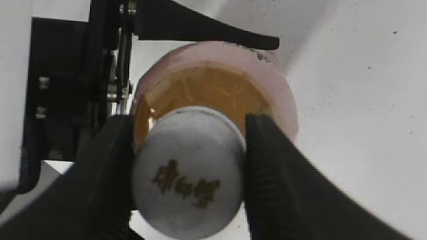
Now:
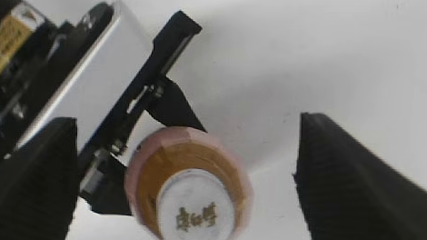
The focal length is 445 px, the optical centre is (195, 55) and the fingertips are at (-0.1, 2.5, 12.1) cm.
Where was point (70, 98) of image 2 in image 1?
out of view
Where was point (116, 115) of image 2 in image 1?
[94, 67]
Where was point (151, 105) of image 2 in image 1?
[130, 27]
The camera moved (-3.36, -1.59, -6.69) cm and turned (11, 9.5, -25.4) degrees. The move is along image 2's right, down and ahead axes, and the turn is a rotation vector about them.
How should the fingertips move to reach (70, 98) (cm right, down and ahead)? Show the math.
Same point in image 1: out of view, so can't triangulate
Depth ≈ 18.5 cm
Right of the camera = (x - centre x) × depth / focal length = (70 - 195) × 18.5 / 445 = -5.2 cm
Down from the camera = (y - centre y) × depth / focal length = (98 - 55) × 18.5 / 445 = 1.8 cm
Offset = (right, down, depth) - fingertips = (-5.2, 1.8, 18.5) - (-0.1, 2.5, 12.1) = (-5.1, -0.7, 6.4) cm
Would closing now pinch that exact spot? no
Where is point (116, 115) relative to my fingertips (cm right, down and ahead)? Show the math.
Same point in image 1: (94, 67)
Lens distortion: small
Corrected for the turn = (94, 67) rotated by (-11, -9.5, 25.4) degrees = (-2, 89)
Disparity in x = -2 - 116 = -118 px
Pixels from centre = -2 - 195 = -197 px
Depth = (focal length × move right - pixels from centre × move ahead) / disparity = (445 × (-3.36) - (-197) × (-6.69)) / (-118) = (-1495.2 - 1317.93) / (-118) = -2813.13 / (-118) = 23.8 cm
Right of the camera = (x - centre x) × depth / focal length = (116 - 195) × 23.8 / 445 = -4.2 cm
Down from the camera = (y - centre y) × depth / focal length = (115 - 55) × 23.8 / 445 = 3.2 cm
Offset = (right, down, depth) - fingertips = (-4.2, 3.2, 23.8) - (-0.1, 2.5, 12.1) = (-4.1, 0.7, 11.7) cm
Would closing now pinch that exact spot? no
